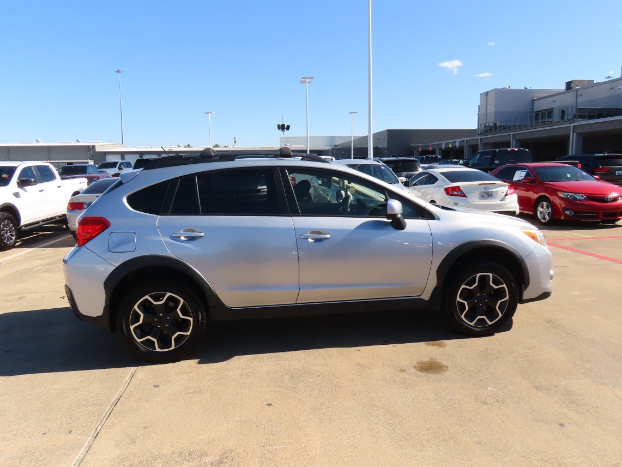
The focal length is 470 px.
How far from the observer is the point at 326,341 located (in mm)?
4325

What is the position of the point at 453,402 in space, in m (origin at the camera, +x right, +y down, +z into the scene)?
(0.98, 1.16, 3.25)

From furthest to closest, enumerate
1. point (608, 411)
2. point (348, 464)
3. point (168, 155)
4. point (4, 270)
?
point (4, 270), point (168, 155), point (608, 411), point (348, 464)

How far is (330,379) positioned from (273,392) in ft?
1.51

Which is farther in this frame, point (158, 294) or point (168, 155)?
point (168, 155)

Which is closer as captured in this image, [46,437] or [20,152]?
[46,437]

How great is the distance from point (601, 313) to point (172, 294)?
4313mm

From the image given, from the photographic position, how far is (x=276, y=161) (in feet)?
13.7

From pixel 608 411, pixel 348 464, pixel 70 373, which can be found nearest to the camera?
pixel 348 464

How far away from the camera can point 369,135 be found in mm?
22563

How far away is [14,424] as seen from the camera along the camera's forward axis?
306 cm

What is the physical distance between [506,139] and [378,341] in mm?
41286

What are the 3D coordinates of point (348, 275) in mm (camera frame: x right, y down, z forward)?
(315, 360, 4001)

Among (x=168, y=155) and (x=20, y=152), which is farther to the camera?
(x=20, y=152)

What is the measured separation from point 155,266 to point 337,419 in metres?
1.90

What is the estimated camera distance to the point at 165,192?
3.92 meters

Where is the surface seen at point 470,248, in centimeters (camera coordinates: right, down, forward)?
(140, 13, 412)

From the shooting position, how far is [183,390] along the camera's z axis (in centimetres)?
346

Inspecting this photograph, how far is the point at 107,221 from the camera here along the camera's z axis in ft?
12.4

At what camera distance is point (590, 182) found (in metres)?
11.2

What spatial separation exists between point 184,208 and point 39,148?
217ft

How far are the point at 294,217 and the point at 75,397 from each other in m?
2.13

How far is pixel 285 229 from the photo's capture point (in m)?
3.89
